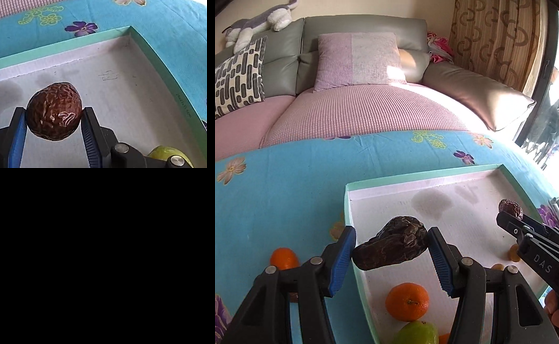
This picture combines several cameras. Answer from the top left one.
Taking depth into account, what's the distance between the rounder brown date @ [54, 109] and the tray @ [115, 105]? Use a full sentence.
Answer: The rounder brown date @ [54, 109] and the tray @ [115, 105] are 0.095 m apart.
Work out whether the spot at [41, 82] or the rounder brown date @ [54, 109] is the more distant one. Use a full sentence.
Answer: Seen from the camera, of the spot at [41, 82] and the rounder brown date @ [54, 109] the further one is the spot at [41, 82].
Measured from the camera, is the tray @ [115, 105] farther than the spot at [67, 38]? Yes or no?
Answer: no
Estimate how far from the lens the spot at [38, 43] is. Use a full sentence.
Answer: The distance between the lens and the spot at [38, 43] is 0.256 m.
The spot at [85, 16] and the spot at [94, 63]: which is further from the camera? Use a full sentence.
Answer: Out of the spot at [85, 16] and the spot at [94, 63], the one further from the camera is the spot at [85, 16].
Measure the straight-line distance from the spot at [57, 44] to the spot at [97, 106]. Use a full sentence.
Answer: As the crow flies, the spot at [57, 44] to the spot at [97, 106] is 0.082 m.
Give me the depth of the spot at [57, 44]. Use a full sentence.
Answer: Relative to the camera, the spot at [57, 44] sits at a depth of 0.207 m.
